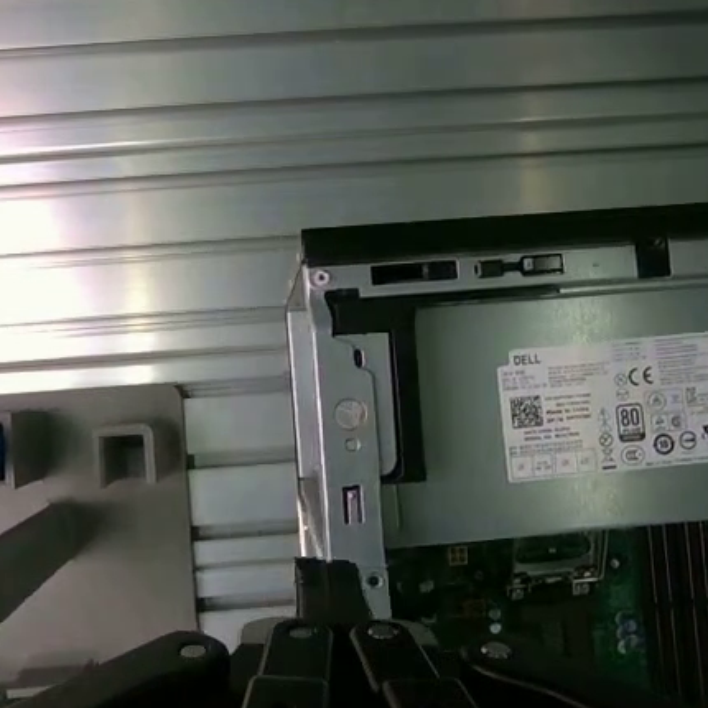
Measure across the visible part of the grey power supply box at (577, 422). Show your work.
True span ≈ 7.5 cm
Edge pixels: (567, 296), (587, 527)
Span in the image = √((587 - 567)² + (527 - 296)²) = 232 px
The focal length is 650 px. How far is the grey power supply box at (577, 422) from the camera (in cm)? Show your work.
Distance = focal length · true span / span in the image = 650 · 7.5 / 232 = 21.0 cm
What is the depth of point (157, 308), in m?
0.365
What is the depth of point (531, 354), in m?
0.210
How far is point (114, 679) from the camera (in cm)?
9.5
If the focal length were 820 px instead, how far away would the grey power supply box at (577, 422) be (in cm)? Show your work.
Distance = focal length · true span / span in the image = 820 · 7.5 / 232 = 26.5 cm
